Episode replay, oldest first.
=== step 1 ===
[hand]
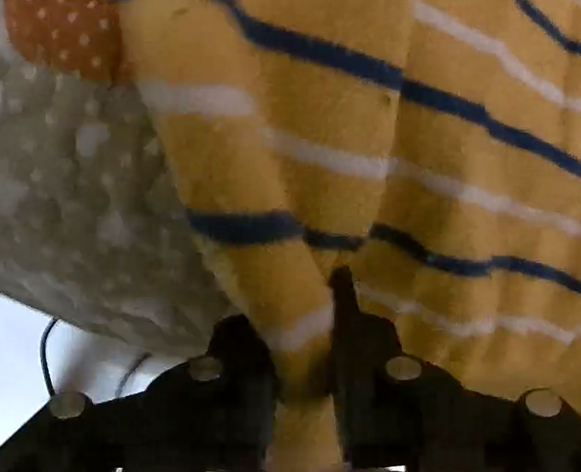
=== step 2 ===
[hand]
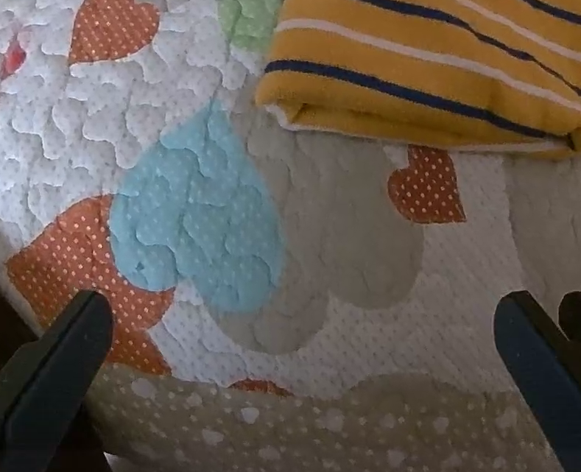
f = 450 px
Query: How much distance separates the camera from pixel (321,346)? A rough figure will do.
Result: Approximately 21cm
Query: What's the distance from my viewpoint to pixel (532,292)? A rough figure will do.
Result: Approximately 22cm
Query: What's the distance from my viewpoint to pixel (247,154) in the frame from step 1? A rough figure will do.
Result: Approximately 8cm
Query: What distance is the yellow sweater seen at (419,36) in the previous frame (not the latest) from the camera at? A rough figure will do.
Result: Approximately 10cm
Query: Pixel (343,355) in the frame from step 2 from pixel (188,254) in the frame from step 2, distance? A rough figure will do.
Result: Approximately 9cm
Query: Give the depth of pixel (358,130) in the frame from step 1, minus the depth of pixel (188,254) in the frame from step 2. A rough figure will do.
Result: -11cm
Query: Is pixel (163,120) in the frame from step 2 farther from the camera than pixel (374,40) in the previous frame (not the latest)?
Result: Yep
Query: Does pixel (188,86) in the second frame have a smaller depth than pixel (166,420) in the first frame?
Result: Nope
